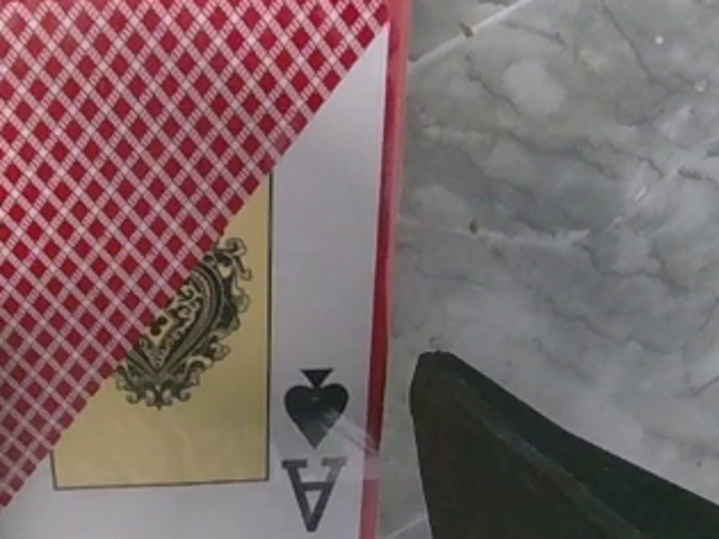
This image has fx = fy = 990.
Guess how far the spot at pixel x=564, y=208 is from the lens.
16.0 centimeters.
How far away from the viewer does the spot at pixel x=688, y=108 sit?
15.7 centimeters.
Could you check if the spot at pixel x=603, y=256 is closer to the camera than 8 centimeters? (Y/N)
N.
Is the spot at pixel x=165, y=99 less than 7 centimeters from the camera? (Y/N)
N.
